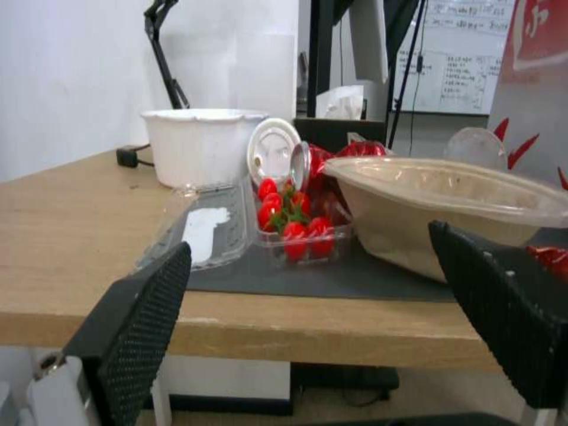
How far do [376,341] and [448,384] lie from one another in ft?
4.130

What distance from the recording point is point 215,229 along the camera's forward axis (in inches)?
12.77

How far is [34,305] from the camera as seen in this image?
217mm

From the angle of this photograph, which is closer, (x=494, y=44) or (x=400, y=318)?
(x=400, y=318)

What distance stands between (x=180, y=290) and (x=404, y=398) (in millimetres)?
1264

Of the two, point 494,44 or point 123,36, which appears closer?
point 123,36

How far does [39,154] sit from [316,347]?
3.271ft

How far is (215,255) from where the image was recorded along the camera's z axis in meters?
0.274

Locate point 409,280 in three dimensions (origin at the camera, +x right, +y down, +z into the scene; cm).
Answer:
(11.1, 4.2, 25.7)

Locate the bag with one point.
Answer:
(532, 89)

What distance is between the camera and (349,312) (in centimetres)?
22.1

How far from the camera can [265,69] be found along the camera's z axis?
753 millimetres

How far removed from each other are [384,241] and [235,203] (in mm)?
198

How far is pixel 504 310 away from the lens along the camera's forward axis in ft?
0.260

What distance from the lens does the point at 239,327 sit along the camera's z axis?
0.205 metres

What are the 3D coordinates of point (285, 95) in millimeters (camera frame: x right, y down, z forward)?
(2, -243, 768)

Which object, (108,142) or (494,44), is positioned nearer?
(108,142)

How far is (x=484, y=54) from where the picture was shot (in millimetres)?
2404
